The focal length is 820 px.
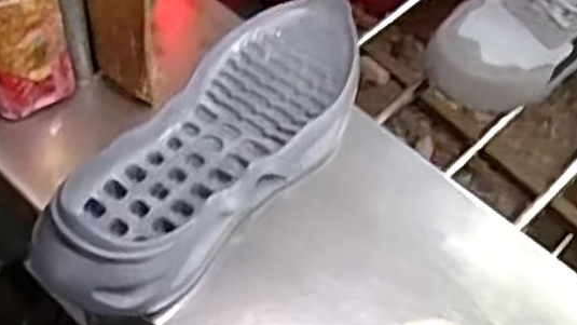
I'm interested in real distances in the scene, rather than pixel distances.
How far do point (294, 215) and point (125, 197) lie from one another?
12.4 cm

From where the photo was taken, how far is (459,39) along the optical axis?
0.662 m

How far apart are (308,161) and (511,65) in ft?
0.607

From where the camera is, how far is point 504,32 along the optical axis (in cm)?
66.4

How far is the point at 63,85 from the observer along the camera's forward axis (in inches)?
24.04

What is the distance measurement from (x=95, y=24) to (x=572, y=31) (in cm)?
38.1

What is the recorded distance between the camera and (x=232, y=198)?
0.543 meters

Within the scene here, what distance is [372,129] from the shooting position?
2.147 ft

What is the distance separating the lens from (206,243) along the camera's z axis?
0.535 meters

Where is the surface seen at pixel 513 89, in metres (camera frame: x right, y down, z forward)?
(0.186, -0.061, 0.678)

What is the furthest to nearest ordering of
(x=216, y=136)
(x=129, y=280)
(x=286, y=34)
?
(x=286, y=34) → (x=216, y=136) → (x=129, y=280)

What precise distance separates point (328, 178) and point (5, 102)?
0.243 metres

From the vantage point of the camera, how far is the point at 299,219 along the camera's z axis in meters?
0.592

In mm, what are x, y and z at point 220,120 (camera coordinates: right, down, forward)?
(-50, -31, 603)

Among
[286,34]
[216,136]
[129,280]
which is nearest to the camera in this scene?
[129,280]

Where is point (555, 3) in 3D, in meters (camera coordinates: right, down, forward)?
(0.217, -0.129, 0.666)

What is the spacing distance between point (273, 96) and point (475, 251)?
0.622ft

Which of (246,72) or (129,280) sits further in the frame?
(246,72)

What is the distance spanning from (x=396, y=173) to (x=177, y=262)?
19.7cm

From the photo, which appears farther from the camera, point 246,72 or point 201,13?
point 201,13

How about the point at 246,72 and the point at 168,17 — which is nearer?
the point at 246,72

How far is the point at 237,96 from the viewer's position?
623mm

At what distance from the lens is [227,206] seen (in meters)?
0.538
